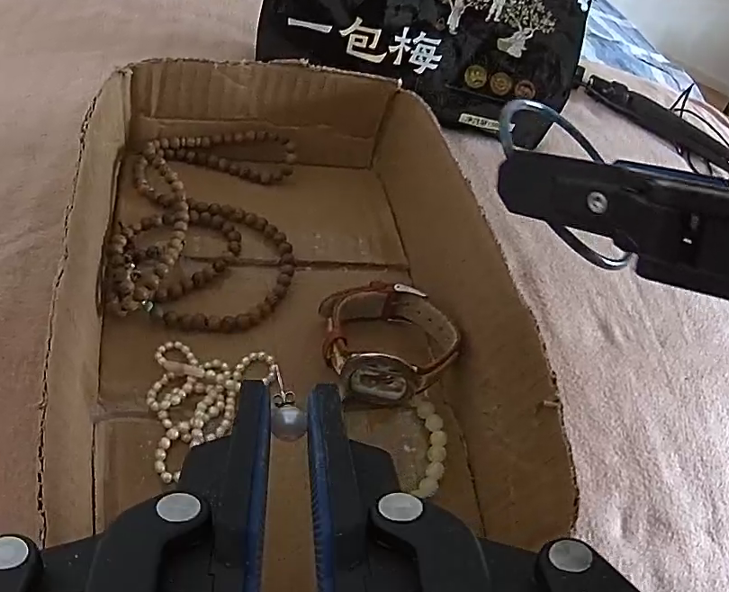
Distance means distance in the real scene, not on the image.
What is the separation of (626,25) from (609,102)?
52.3 centimetres

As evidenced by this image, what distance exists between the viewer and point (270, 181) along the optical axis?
30.2cm

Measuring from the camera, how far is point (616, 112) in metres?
0.532

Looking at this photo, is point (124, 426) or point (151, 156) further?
point (151, 156)

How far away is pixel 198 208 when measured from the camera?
0.269 meters

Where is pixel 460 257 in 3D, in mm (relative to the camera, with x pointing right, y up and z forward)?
(45, 18, 259)

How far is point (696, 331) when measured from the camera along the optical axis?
1.137ft

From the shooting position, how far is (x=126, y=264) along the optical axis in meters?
0.232

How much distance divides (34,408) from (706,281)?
0.228 metres

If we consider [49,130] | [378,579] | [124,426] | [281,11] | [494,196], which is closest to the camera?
[378,579]

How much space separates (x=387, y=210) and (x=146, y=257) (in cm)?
14.0

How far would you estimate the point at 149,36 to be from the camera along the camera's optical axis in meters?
0.379

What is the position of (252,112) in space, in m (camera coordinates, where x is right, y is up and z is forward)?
(-0.061, 0.103, 0.295)

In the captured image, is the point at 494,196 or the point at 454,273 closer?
the point at 454,273

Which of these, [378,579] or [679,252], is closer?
[378,579]

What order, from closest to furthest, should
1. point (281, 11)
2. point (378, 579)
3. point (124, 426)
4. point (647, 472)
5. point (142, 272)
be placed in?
point (378, 579)
point (124, 426)
point (142, 272)
point (647, 472)
point (281, 11)

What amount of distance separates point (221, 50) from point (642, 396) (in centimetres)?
38.2

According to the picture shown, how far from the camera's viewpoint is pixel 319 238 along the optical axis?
0.947 ft

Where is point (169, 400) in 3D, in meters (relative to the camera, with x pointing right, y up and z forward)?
(-0.075, -0.042, 0.206)

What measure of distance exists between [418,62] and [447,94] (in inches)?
1.29

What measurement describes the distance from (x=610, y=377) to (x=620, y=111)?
1.196 feet

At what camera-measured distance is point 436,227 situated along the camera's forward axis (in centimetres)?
27.8

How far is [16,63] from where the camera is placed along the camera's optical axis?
31.7 cm
